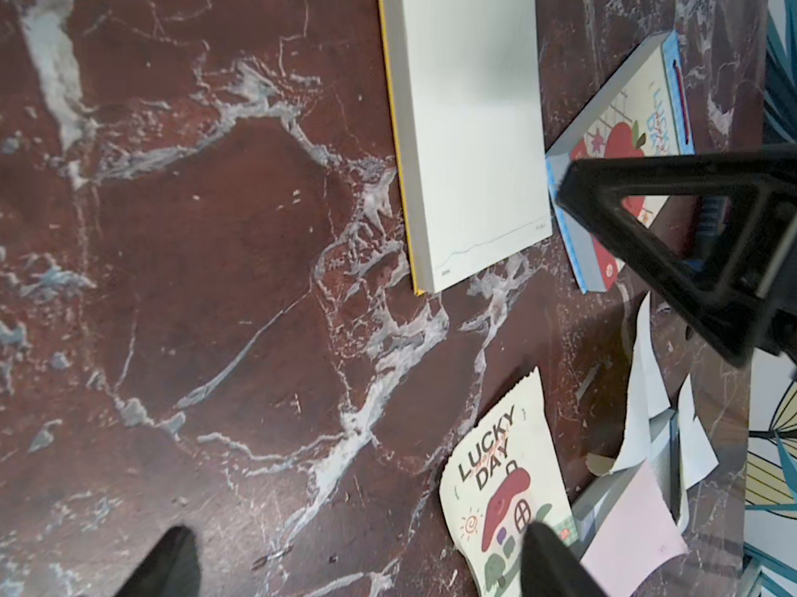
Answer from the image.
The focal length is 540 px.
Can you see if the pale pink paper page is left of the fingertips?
No

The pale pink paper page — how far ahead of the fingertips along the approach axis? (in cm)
18.4 centimeters

